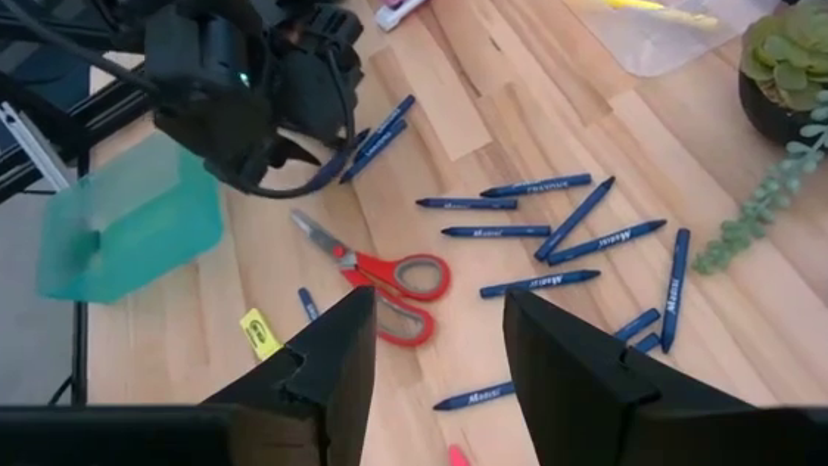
Q1. If a depth cutoff kept only the closer of the scissors and the plant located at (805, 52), would the scissors be cut out?
[A] yes
[B] no
A1. A

Q2. Which side of the plant would I tap, right or left as seen in the image, to move it farther from the yellow eraser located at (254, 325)?
[A] right
[B] left
A2. B

Q3. Which way should the camera pan to push the plant further from the centre of the view, left or right?
[A] left
[B] right
A3. A

Q4. Measured horizontally, which is nearer the left border of the photo: the blue crayon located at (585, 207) or the yellow eraser?
[A] the yellow eraser
[B] the blue crayon
A4. A

Q5. If a bug swapped left and right in a detector, which object would it wrongly call the right one, the scissors or the blue crayon?
[A] the scissors
[B] the blue crayon
A5. A

